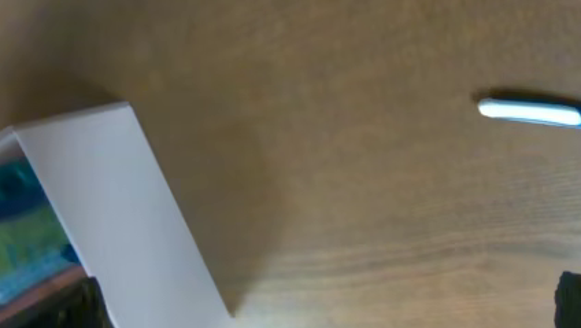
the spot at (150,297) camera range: 307 mm
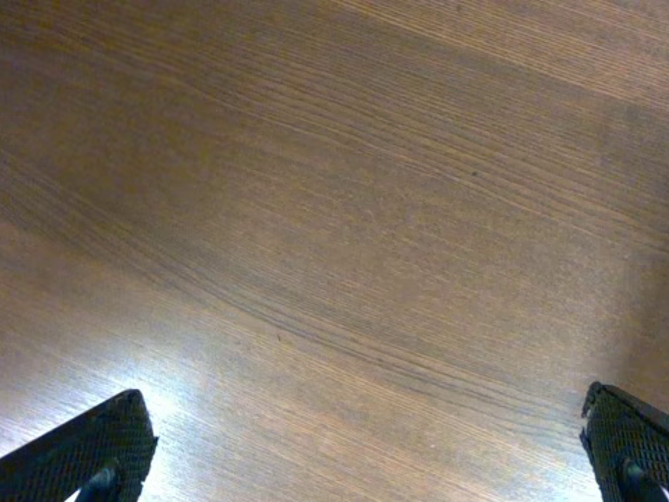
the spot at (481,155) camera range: 355 mm
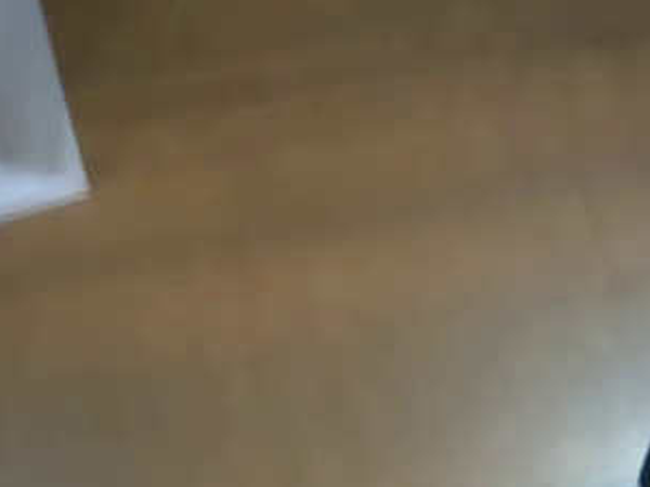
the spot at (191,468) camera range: 324 mm
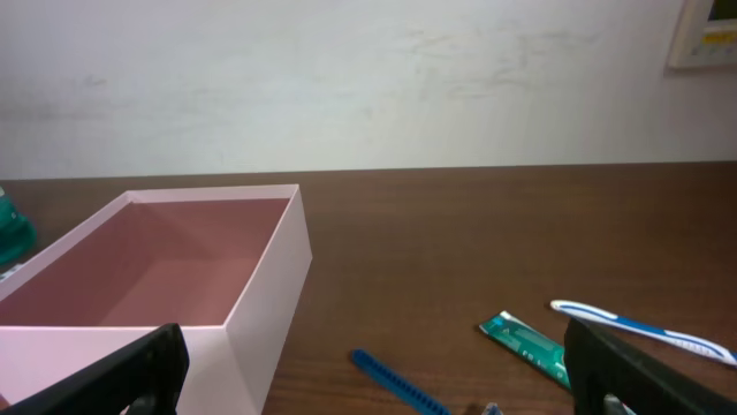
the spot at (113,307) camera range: 376 mm
